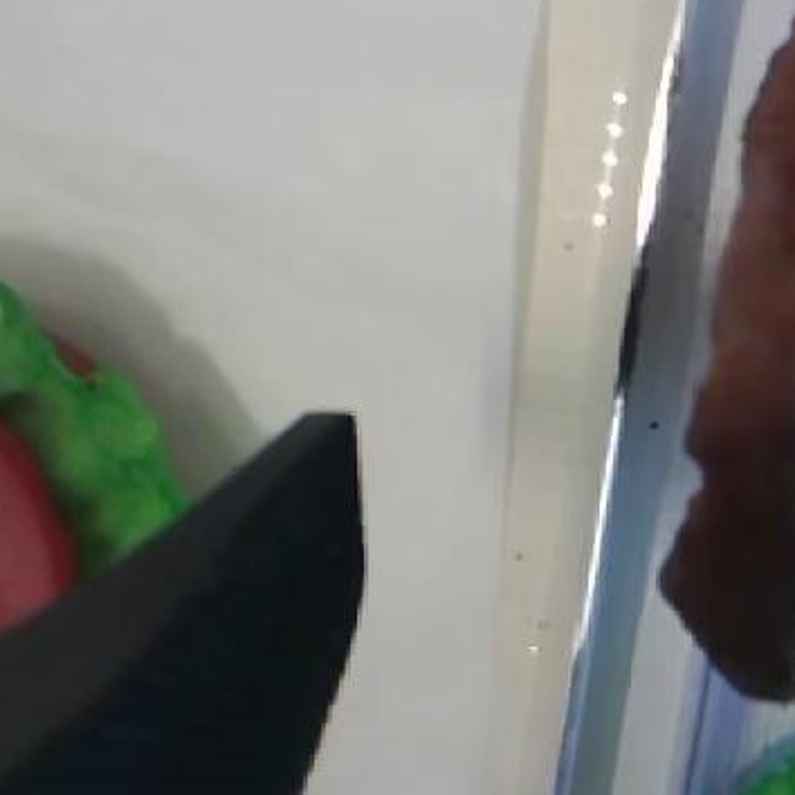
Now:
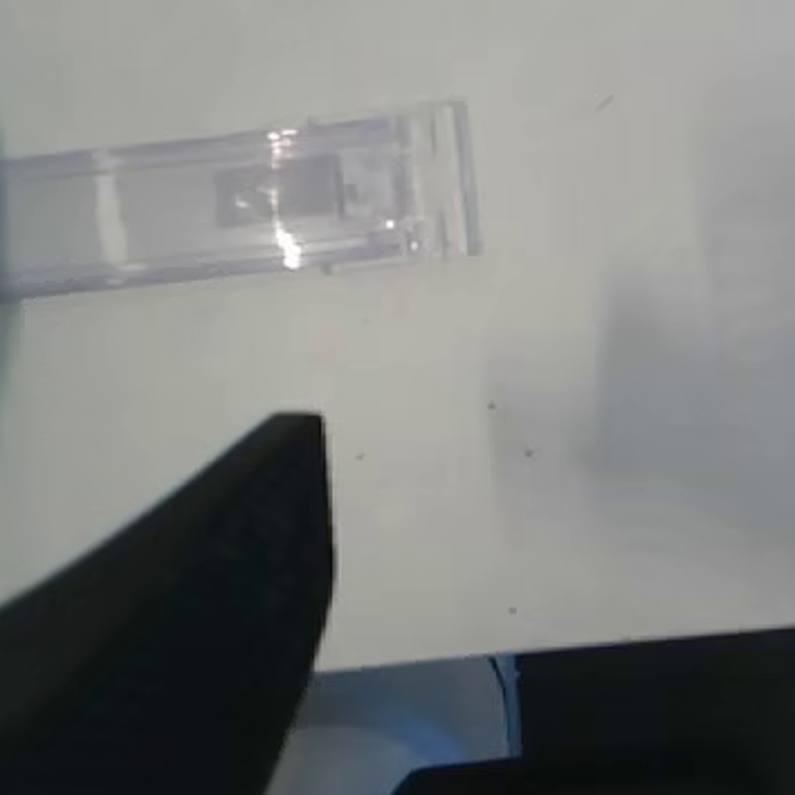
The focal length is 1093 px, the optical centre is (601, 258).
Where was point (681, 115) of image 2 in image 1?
out of view
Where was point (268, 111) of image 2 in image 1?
out of view
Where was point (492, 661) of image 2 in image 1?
out of view
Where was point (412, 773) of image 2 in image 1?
out of view
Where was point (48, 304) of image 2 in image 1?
out of view
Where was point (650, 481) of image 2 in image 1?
out of view
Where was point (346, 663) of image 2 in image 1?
out of view
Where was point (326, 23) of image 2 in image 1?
out of view
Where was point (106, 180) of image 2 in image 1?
out of view
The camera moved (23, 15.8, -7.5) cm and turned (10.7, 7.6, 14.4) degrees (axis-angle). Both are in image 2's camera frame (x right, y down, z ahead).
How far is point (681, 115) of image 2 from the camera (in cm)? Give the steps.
Same point in image 1: out of view, so can't triangulate
Estimated depth ≈ 27.3 cm
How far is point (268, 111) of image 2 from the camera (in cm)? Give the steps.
Same point in image 1: out of view, so can't triangulate
Estimated depth ≈ 27.1 cm
